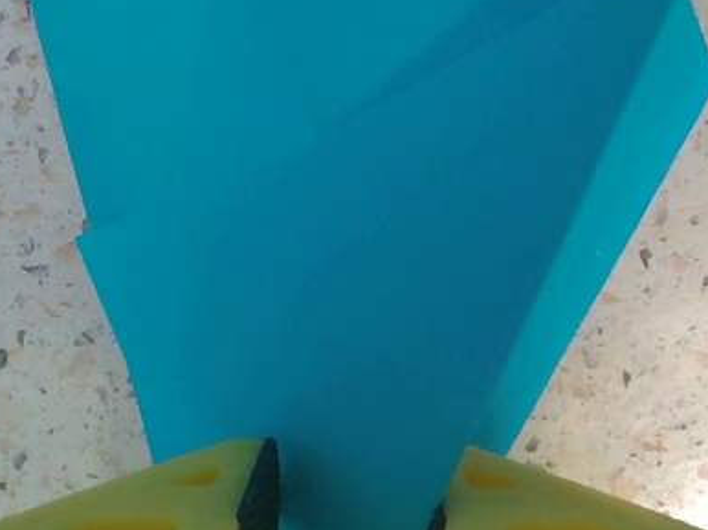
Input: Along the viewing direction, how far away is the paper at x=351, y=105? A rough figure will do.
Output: approx. 0.10 m
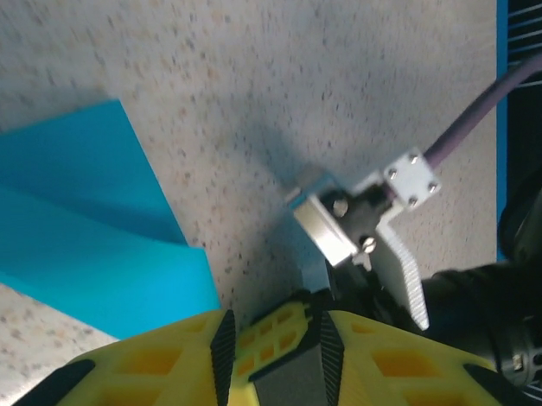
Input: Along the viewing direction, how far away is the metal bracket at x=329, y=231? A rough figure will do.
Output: approx. 0.14 m
